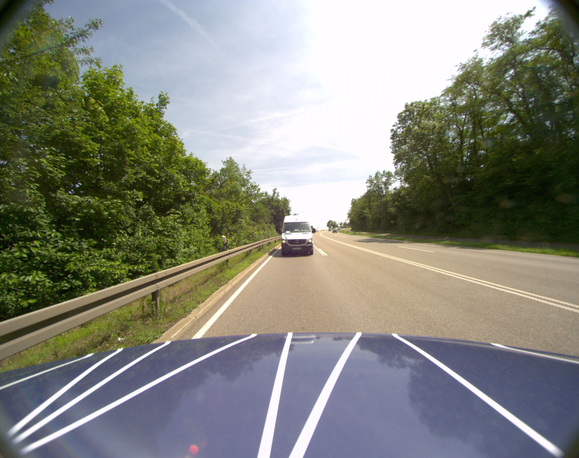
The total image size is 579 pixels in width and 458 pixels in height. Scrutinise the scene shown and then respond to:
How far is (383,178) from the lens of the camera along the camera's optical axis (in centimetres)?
5177

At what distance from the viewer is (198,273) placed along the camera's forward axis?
5.21 metres

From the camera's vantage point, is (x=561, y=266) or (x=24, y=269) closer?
(x=24, y=269)

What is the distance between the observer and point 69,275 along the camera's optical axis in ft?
12.7

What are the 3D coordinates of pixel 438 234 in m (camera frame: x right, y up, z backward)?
(20.57, -0.41, -28.22)

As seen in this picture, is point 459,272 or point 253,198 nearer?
point 459,272

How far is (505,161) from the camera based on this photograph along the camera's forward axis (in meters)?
18.8

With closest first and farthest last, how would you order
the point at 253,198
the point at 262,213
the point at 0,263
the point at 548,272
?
the point at 0,263
the point at 548,272
the point at 253,198
the point at 262,213

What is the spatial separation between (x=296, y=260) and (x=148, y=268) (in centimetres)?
680

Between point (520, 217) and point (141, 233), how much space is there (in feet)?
90.0

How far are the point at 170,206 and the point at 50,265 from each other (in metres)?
6.20

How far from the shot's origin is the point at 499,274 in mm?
6711

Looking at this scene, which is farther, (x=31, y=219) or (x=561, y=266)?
(x=561, y=266)

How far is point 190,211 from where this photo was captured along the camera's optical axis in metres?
9.18

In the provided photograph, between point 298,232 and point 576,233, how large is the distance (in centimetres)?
1988

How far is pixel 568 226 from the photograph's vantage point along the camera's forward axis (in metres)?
14.9

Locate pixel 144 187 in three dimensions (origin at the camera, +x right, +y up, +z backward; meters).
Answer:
(-5.35, 1.59, -7.46)

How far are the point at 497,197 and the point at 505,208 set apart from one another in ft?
4.81

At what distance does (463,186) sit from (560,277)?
84.6 ft

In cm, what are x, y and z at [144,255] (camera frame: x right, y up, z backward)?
(-436, -72, -608)

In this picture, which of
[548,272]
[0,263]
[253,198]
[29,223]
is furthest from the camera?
[253,198]

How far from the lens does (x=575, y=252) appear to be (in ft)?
38.5

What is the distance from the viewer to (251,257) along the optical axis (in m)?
11.2
